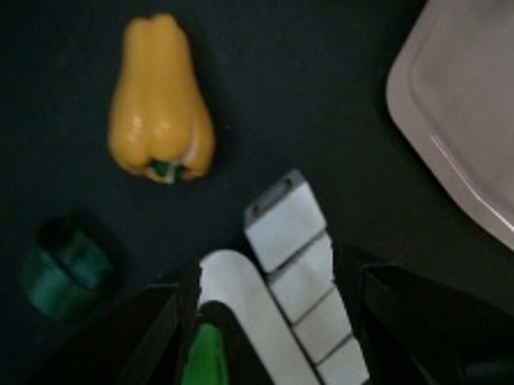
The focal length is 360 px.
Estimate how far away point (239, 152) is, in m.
0.214
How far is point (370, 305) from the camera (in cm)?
11.4
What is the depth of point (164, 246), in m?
0.221
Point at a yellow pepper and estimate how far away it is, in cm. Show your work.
Location: (159, 129)
Edges: (113, 109), (198, 92)
Size in the image = √((198 - 113)² + (109 - 92)²) = 87 px
Real size ≈ 4.1 cm
Distance = focal length · real size / size in the image = 360 · 4.1 / 87 = 17.0 cm
